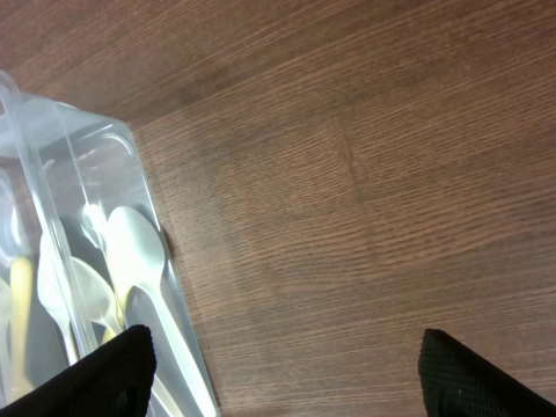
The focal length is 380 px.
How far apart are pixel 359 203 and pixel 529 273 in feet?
0.33

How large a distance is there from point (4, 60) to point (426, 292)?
37.7cm

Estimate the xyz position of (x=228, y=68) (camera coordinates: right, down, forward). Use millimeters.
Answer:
(-33, -94, 253)

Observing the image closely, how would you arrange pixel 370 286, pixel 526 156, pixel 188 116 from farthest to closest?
pixel 188 116 → pixel 370 286 → pixel 526 156

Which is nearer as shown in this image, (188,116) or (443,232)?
(443,232)

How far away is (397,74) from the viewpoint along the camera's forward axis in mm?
218

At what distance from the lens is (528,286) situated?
0.20m

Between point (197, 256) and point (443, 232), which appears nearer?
point (443, 232)

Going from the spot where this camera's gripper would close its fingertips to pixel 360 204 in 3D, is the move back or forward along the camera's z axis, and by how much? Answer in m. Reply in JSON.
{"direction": "forward", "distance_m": 0.137}

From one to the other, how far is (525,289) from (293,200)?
0.469ft

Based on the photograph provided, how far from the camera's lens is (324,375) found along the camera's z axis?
249 mm

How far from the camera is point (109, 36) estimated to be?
0.926ft

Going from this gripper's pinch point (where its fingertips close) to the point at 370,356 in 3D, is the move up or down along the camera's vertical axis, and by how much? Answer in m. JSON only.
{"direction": "down", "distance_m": 0.059}

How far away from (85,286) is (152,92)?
156 millimetres

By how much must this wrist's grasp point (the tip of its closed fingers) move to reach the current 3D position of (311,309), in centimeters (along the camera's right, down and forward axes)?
(2.0, 3.2, 15.3)

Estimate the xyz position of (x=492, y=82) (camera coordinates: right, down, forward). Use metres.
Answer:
(0.118, -0.069, 0.202)

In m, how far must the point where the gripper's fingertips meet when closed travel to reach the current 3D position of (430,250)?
0.15

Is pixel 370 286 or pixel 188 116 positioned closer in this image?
pixel 370 286

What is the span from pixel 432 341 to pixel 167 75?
249mm

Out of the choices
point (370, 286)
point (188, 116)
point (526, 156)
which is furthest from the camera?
point (188, 116)

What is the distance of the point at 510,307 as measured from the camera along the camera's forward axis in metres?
0.21

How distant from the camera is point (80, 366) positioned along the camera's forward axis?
2.77 inches

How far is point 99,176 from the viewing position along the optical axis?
292 mm

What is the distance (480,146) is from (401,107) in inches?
1.93

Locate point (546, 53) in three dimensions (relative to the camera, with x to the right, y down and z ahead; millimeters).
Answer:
(141, -82, 193)

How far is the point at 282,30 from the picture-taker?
23.9 centimetres

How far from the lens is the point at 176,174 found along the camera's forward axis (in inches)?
10.74
